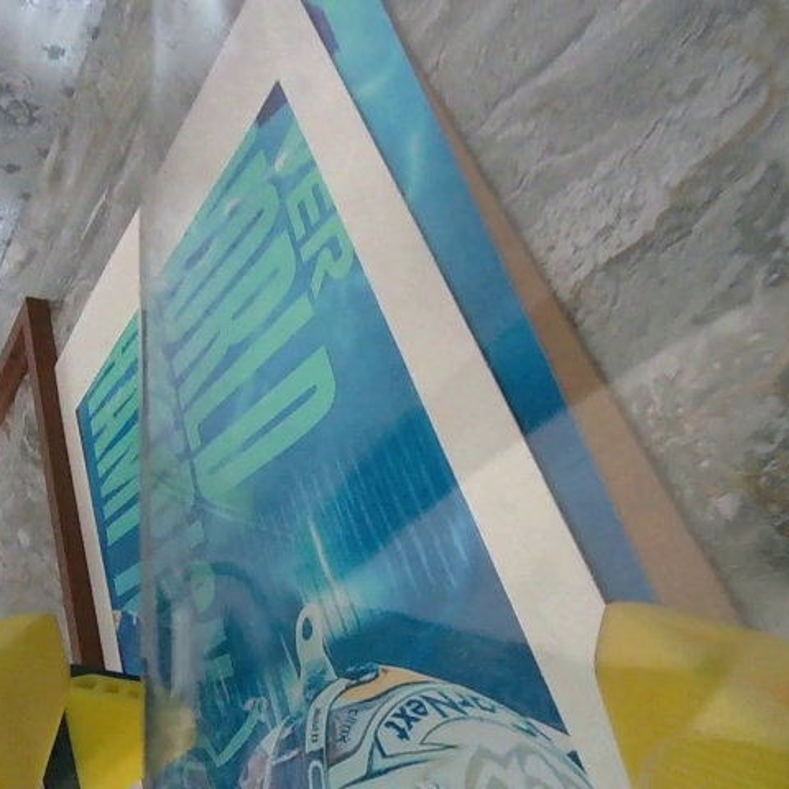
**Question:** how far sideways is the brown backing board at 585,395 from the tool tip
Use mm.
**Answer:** 62 mm right to line up with the brown backing board at 585,395.

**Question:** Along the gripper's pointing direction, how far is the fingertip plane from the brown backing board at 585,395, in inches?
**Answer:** Something like 2.7 in.

